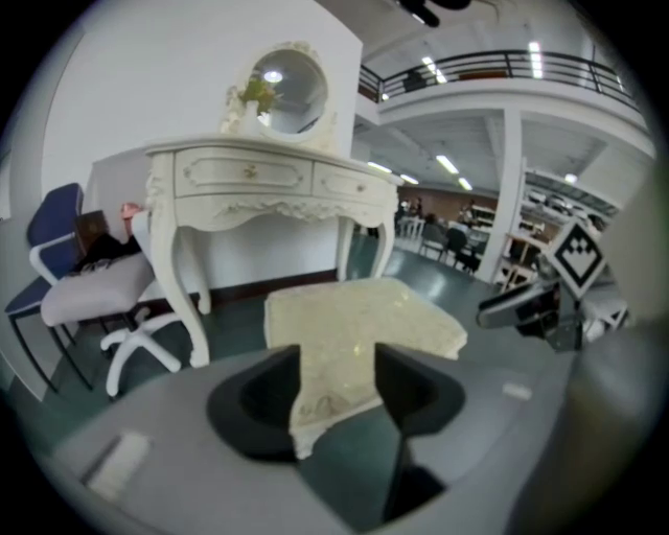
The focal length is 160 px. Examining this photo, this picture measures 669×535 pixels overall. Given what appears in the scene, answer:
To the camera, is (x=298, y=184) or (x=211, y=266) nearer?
(x=298, y=184)

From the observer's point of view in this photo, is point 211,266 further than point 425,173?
No

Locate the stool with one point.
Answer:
(362, 324)

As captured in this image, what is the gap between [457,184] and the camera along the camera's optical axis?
5.011 meters

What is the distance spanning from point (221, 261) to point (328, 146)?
2.963ft

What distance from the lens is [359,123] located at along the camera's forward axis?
2.555 meters

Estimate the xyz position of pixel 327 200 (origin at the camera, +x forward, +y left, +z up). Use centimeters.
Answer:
(52.8, 3.2, 24.4)

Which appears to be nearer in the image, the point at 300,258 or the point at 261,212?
the point at 261,212

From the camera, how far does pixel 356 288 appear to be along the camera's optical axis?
333 mm

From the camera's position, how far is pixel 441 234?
92.64 inches

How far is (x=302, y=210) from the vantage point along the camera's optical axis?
49.0 cm

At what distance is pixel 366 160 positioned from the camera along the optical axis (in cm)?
406.2

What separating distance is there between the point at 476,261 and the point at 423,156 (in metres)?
3.276

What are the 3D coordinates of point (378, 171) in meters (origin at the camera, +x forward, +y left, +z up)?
(0.574, -0.173, 0.399)

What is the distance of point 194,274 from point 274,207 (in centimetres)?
58.1

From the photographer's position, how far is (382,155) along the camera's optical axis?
13.881 feet

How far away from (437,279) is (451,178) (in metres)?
5.696

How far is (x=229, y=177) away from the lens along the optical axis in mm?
319
